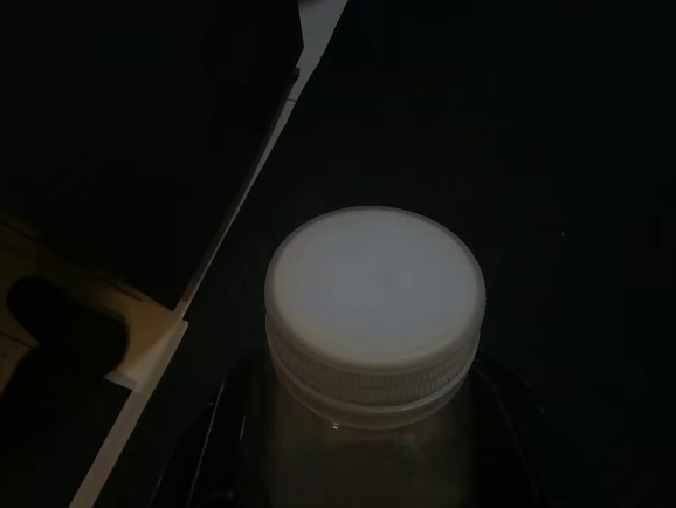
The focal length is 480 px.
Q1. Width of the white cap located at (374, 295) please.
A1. 3.3 cm

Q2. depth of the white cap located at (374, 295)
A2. 7.1 cm

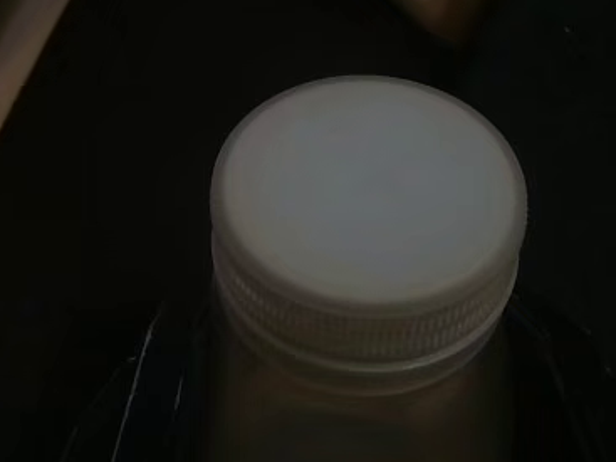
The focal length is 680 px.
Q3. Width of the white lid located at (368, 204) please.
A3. 3.4 cm

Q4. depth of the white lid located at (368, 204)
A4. 7.4 cm

